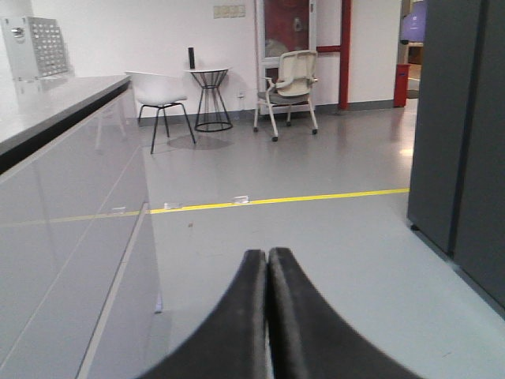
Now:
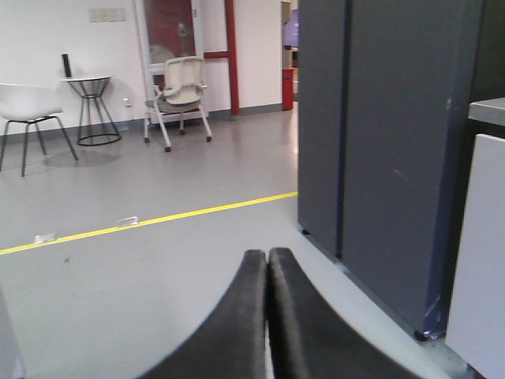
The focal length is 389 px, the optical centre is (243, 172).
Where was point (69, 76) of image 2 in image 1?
[193, 67]
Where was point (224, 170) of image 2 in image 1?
[329, 162]
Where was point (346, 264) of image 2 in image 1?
[458, 263]
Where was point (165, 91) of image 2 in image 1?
[277, 84]
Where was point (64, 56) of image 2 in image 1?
[190, 49]
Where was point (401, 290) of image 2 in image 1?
out of view
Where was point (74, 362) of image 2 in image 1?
[201, 306]
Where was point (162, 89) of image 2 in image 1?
[274, 81]
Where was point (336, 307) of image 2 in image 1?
[443, 300]
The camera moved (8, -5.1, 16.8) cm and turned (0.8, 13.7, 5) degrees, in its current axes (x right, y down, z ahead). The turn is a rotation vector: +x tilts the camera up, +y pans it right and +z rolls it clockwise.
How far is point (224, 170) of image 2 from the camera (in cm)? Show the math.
Same point in image 1: (329, 162)
Lens distortion: small
Without the rotation = (329, 162) rotated by (-0.8, -13.7, -5) degrees = (234, 164)
Disparity in x = 234 − 224 = 10 px
Pixels from centre = 234 − 243 = -9 px
Depth = (focal length × move right − pixels from centre × move ahead) ÷ disparity = (389 × 8 − (-9) × 16.8) ÷ 10 = (3112 − (-151.2)) ÷ 10 = 3263.2 ÷ 10 = 326.3 cm
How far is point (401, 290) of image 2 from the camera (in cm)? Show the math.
Same point in image 1: out of view, so can't triangulate
Estimated depth ≈ 137.7 cm
